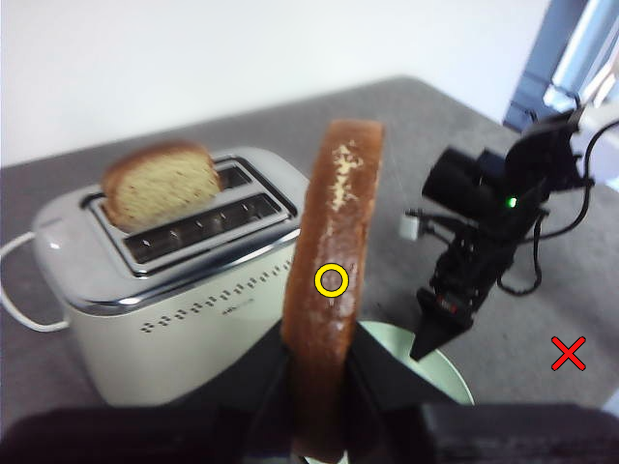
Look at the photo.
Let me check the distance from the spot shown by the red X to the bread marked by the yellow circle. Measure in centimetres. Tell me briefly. Straight line: 59.2 centimetres.
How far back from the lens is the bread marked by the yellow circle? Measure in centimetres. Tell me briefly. I'd say 9.5 centimetres.
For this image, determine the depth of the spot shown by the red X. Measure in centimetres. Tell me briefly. It's 57.1 centimetres away.
